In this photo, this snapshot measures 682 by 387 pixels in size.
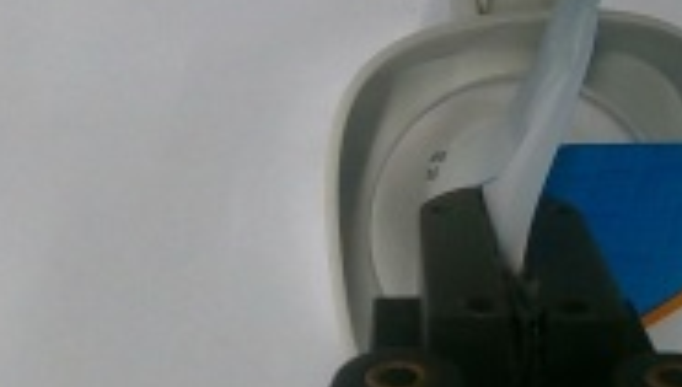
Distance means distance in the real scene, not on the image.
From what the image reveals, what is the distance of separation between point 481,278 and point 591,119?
7.6cm

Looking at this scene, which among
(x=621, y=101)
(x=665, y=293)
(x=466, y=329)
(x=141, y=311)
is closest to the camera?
(x=466, y=329)

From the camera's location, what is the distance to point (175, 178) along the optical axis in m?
0.238

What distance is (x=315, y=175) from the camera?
237 millimetres

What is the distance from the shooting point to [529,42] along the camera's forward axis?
0.430 ft

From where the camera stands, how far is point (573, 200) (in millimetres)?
124

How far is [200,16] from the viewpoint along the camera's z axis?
0.240m

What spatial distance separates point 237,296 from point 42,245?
0.185 feet

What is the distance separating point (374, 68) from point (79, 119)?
13.3cm

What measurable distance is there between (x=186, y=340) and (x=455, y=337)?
0.163 metres

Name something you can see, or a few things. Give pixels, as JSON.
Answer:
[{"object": "thin pale sheet", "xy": [562, 71]}]

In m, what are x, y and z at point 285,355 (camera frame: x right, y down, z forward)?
(-0.016, 0.048, 0.234)

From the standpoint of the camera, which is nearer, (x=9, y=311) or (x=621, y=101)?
(x=621, y=101)

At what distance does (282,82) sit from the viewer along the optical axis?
0.239m

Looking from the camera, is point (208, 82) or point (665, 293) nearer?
point (665, 293)

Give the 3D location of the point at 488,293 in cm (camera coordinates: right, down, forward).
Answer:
(1.7, 1.1, 9.0)

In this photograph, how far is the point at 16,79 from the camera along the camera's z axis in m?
0.240

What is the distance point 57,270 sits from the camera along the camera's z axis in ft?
0.777
